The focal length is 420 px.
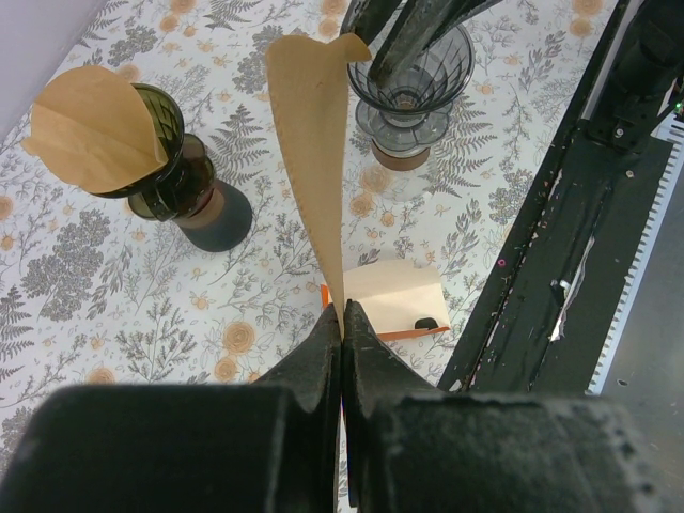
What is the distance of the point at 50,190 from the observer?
585 mm

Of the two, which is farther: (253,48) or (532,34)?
(253,48)

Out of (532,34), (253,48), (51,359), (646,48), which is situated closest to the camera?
(646,48)

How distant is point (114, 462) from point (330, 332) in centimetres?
8.4

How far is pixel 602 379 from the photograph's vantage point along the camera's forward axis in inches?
17.81

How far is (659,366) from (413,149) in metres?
0.36

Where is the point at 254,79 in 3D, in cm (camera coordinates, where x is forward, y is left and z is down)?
(59.8, 13.4, -25.6)

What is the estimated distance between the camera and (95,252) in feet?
1.82

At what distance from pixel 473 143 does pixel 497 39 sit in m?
0.17

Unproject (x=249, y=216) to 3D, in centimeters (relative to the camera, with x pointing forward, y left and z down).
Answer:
(53.8, 12.7, -5.3)

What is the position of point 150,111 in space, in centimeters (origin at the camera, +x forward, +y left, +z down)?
(33.8, 16.2, -11.9)

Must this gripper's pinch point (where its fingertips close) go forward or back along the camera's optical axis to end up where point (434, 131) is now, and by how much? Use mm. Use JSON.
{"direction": "forward", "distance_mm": 246}

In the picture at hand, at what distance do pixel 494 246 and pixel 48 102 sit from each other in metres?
0.47

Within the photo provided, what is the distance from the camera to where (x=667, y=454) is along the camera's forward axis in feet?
1.41

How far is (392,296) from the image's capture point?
497 mm

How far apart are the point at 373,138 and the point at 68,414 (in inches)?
15.70

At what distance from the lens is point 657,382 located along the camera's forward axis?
1.464 feet

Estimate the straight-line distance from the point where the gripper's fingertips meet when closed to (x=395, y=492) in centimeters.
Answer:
11.6

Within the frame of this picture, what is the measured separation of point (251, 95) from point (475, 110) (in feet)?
1.01

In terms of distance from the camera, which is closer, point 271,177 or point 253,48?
point 271,177

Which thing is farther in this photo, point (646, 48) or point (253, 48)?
point (253, 48)

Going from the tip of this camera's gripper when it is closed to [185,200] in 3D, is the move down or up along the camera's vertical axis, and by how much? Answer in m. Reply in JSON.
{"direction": "up", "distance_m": 0.073}

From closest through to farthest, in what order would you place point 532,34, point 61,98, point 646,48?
point 61,98 → point 646,48 → point 532,34

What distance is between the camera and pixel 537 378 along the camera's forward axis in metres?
0.46

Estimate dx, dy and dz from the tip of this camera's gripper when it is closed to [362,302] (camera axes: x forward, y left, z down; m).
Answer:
(0.350, -0.019, 0.034)

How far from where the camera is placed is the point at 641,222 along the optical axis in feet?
1.60

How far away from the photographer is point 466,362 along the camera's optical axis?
1.564 feet
